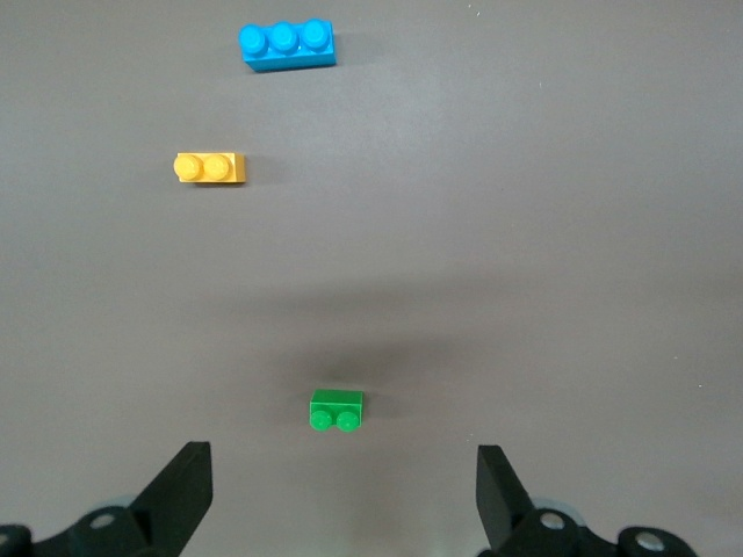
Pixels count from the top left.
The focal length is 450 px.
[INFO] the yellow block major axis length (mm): 72
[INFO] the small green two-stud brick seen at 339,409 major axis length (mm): 61
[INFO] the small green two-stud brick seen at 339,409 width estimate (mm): 42
